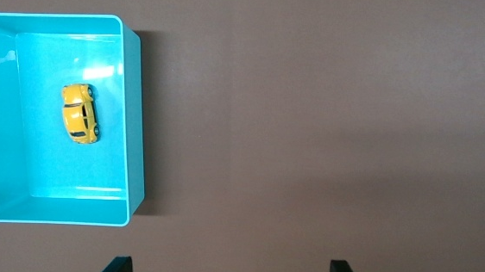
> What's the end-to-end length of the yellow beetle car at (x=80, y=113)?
10.2 cm
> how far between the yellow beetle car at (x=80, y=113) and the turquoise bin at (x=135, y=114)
9.4 cm
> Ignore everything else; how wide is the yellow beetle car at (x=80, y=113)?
4.9 cm
